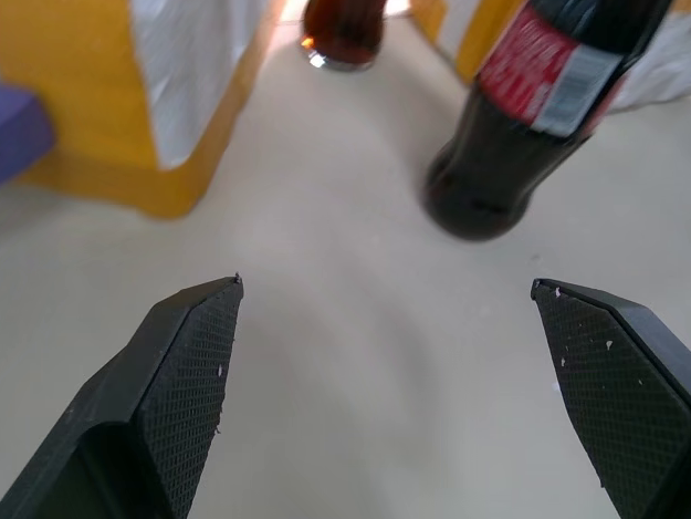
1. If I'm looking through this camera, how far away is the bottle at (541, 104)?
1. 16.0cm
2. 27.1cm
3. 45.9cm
1
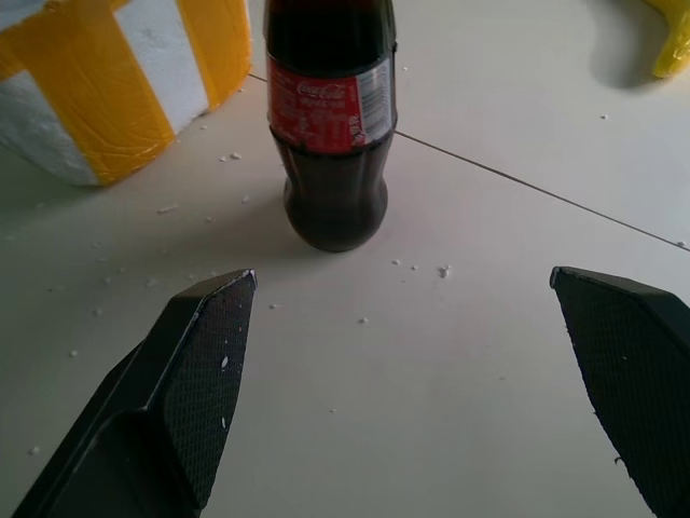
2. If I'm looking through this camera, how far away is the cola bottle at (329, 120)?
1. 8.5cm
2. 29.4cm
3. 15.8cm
3
